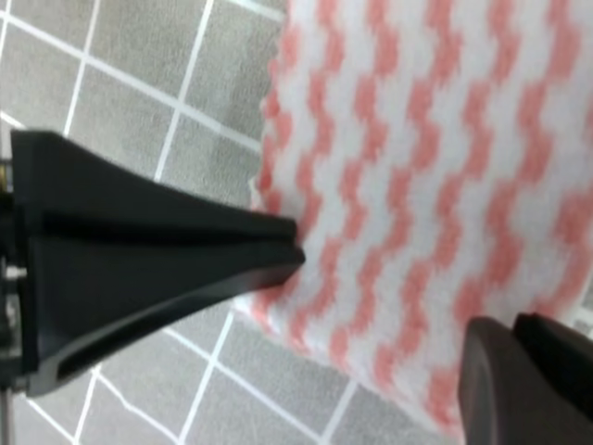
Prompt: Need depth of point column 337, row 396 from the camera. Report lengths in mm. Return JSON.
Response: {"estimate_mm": 180}

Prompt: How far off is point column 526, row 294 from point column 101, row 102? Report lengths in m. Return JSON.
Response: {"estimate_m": 0.162}

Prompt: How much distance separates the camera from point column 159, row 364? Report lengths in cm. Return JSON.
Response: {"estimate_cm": 21.6}

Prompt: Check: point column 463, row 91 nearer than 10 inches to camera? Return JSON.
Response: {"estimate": true}

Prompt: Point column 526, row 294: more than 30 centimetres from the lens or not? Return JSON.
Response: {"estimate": false}

